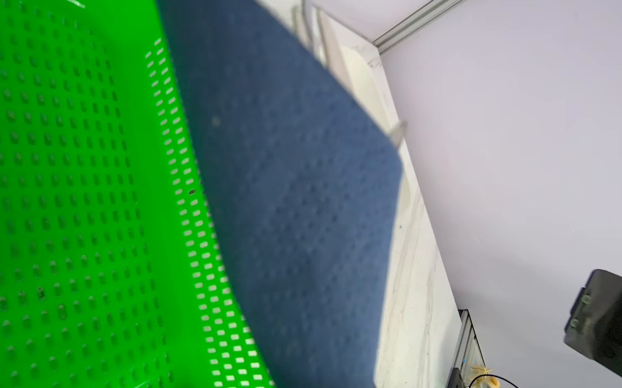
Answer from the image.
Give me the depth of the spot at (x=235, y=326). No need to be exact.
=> 19 centimetres
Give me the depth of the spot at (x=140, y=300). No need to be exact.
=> 19 centimetres
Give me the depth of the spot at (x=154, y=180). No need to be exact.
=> 22 centimetres
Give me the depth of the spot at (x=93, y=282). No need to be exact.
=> 18 centimetres
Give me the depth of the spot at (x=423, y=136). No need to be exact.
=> 75 centimetres
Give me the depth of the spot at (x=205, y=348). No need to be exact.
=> 20 centimetres
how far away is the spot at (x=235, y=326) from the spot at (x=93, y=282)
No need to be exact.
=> 9 centimetres
